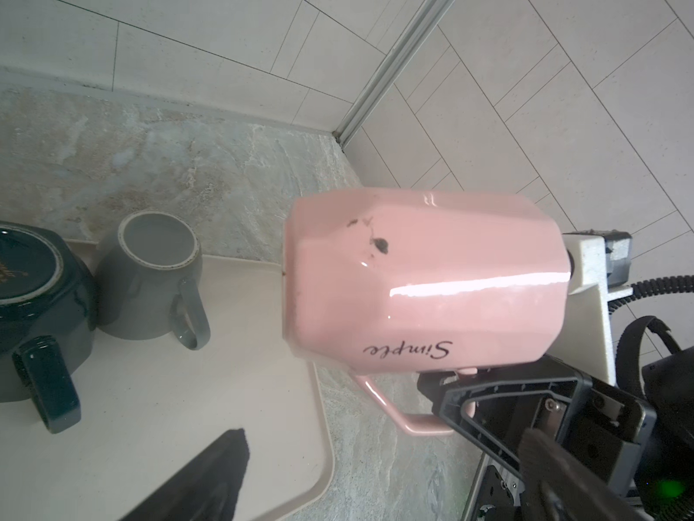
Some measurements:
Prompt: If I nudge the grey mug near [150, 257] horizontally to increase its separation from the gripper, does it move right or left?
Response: left

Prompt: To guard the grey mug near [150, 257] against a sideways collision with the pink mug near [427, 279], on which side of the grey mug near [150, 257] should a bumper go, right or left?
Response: right

